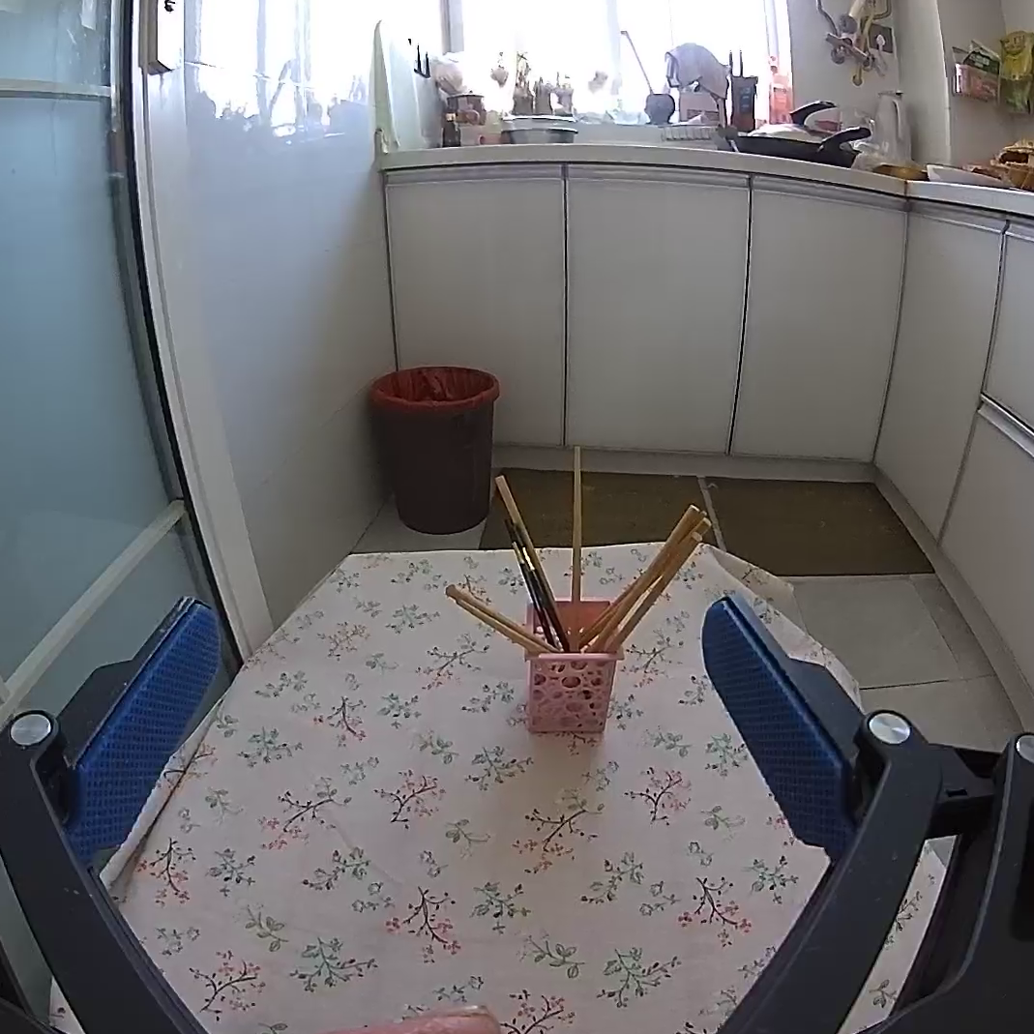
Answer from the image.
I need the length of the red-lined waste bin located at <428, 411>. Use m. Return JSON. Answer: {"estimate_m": 0.367}
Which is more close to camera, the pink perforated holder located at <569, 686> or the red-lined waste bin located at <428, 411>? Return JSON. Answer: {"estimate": "pink perforated holder"}
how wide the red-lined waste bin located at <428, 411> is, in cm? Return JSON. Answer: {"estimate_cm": 23.0}
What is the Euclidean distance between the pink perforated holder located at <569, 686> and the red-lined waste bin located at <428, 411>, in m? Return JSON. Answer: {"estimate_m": 0.726}
